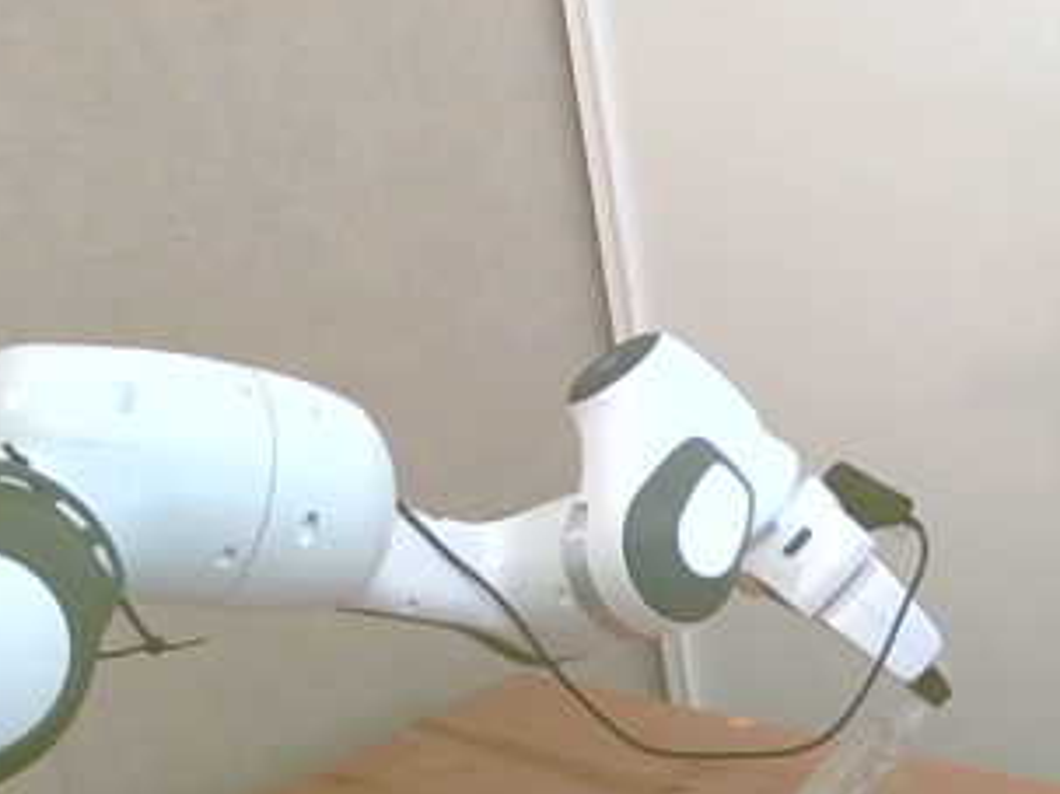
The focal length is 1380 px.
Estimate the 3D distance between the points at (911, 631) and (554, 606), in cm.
21.3
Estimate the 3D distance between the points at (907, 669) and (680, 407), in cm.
21.0
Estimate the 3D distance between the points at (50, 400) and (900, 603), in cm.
47.8
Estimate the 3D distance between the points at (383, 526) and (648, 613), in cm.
18.4
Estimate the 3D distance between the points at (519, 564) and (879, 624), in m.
0.215
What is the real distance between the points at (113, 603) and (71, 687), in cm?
4.7
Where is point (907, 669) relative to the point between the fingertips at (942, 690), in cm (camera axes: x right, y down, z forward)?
-4.3, -3.0, -13.8
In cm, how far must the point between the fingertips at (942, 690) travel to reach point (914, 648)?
15.2
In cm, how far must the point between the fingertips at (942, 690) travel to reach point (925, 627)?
15.5
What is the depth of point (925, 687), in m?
0.954
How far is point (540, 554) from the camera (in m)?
0.791
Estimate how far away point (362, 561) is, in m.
0.620
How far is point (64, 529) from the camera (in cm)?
48.2
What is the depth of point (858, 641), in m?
0.822
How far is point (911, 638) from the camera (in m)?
0.830
